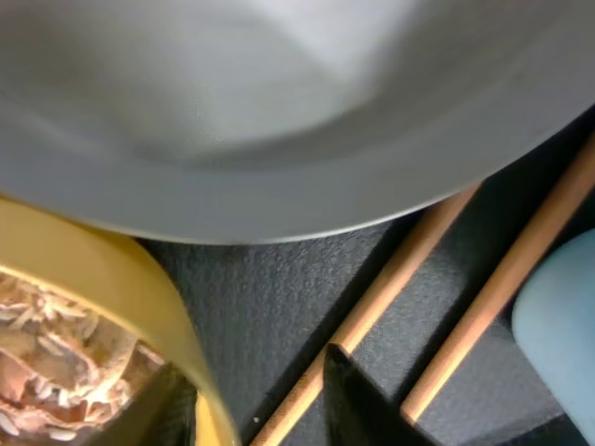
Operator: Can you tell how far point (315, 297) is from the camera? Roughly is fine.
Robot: Looks like 12 centimeters.
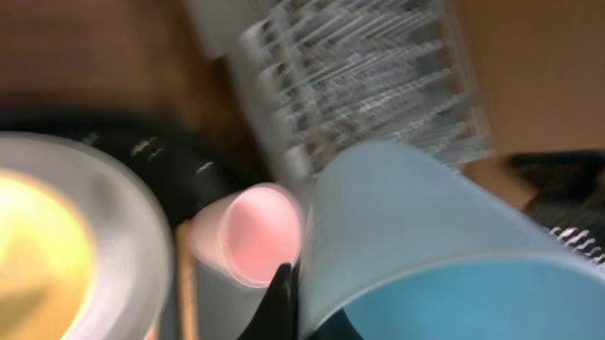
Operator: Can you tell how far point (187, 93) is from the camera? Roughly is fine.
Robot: Looks like 31 centimeters.
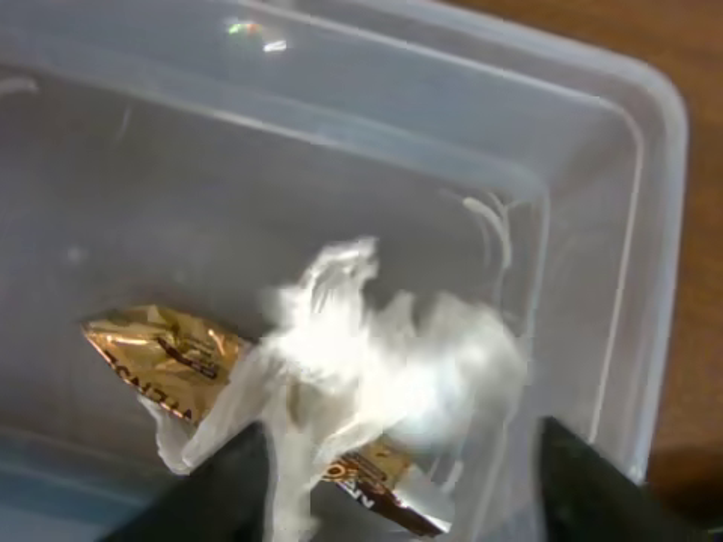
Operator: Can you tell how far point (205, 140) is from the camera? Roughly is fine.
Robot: Looks like 25 centimeters.
